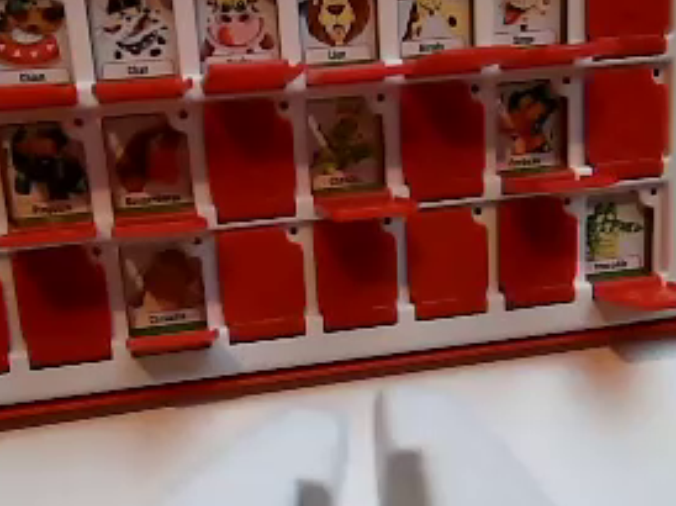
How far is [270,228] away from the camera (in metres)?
0.272

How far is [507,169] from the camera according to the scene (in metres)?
0.290

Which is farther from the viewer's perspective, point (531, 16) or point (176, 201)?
point (531, 16)

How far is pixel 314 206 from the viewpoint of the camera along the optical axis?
0.899 feet

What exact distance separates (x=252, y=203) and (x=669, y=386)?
0.157 m

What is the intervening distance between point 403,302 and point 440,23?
3.54 inches

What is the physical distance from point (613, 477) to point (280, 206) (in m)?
0.138

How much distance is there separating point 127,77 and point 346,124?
0.069m

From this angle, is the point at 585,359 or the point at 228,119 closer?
the point at 228,119

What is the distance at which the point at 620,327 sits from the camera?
309mm

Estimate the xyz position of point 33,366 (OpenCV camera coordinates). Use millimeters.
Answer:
(-95, 35, 258)

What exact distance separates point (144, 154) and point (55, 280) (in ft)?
0.156

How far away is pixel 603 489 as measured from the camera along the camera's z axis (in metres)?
0.273

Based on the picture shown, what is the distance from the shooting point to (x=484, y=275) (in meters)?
0.290

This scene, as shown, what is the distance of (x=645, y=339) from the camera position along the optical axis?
12.35 inches

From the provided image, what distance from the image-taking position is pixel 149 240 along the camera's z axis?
0.261 m

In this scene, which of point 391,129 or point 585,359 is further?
point 585,359

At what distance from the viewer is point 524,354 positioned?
0.999 feet

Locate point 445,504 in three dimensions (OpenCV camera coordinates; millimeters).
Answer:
(11, 25, 83)

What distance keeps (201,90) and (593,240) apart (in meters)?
0.142

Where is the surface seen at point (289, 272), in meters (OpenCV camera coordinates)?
(-0.016, 0.006, 0.275)
